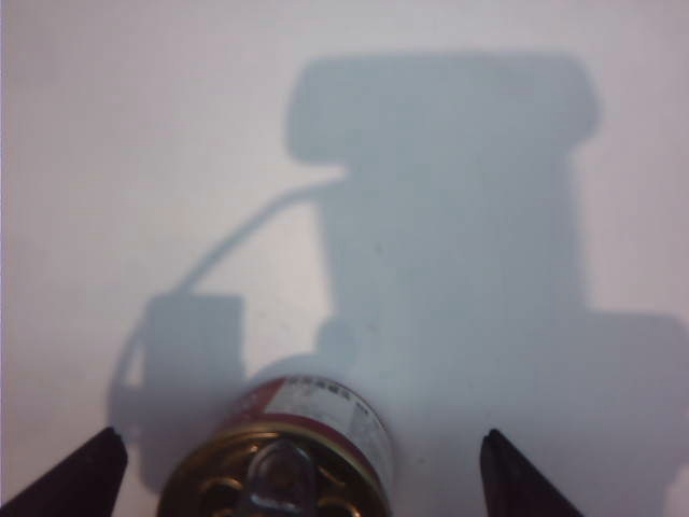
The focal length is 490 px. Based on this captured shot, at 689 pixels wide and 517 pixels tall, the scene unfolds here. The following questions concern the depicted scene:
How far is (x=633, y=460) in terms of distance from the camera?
0.458ft

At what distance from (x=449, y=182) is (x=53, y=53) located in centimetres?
12.8

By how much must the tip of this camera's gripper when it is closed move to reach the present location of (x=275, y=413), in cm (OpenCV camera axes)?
(-1.0, 0.2, 2.7)

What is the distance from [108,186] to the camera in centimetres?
15.2

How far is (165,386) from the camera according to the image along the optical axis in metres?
0.155

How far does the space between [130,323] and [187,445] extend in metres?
0.043

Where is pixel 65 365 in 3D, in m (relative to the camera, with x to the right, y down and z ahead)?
(-0.092, 0.035, 0.159)

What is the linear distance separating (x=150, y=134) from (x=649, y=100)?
0.142 meters

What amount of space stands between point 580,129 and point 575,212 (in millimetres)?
23

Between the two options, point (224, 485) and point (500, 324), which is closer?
point (224, 485)

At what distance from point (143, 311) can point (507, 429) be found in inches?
4.56

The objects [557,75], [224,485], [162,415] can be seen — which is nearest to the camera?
[224,485]

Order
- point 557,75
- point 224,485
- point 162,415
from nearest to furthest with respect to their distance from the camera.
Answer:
1. point 224,485
2. point 557,75
3. point 162,415

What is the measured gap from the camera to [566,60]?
0.439 ft

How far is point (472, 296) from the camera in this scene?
141 millimetres

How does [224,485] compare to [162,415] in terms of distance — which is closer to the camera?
[224,485]

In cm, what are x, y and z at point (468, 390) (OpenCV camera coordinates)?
(3.5, 3.9, 14.4)

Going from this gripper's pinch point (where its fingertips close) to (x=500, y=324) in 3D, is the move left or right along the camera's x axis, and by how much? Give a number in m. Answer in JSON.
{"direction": "right", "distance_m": 0.052}

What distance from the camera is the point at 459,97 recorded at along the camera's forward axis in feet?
0.452

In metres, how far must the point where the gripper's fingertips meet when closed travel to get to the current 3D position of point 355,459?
0.023

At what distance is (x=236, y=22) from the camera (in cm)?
14.4

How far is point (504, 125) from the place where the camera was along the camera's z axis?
137mm

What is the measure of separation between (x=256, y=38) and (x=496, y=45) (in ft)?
0.225

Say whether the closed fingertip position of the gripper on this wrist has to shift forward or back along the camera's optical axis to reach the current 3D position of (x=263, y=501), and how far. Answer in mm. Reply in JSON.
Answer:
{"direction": "back", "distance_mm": 18}

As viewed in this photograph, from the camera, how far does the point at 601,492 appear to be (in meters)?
0.142

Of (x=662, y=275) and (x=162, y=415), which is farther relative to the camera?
(x=162, y=415)

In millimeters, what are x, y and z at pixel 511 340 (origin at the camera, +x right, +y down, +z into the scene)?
(46, 24, 141)
